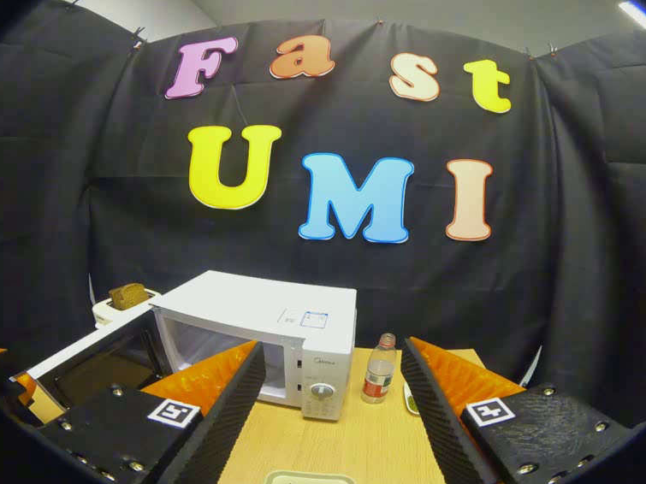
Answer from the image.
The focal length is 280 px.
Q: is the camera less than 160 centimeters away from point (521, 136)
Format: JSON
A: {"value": true}
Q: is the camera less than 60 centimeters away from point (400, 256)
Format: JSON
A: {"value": false}
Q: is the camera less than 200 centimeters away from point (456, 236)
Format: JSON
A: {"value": true}
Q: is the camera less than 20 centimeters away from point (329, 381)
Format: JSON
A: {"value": false}
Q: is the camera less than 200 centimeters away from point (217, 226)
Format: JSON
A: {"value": true}
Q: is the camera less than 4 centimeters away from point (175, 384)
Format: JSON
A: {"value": false}
